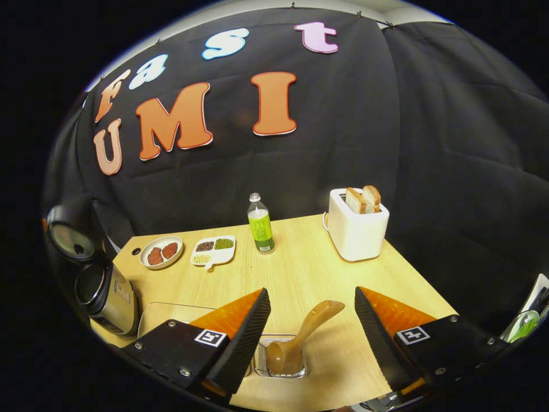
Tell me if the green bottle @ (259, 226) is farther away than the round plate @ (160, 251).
No
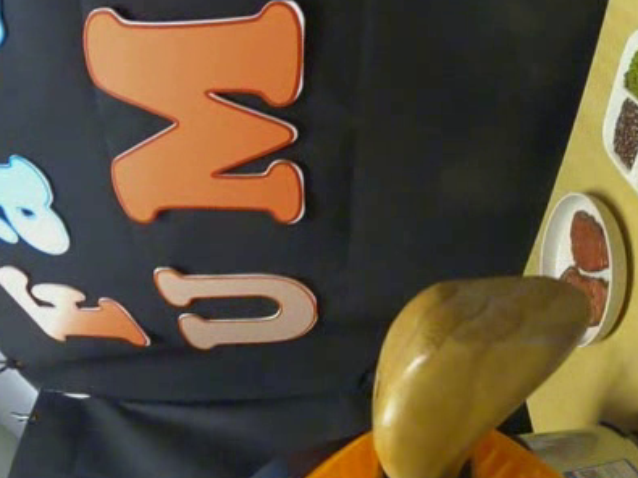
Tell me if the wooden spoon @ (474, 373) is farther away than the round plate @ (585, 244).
No
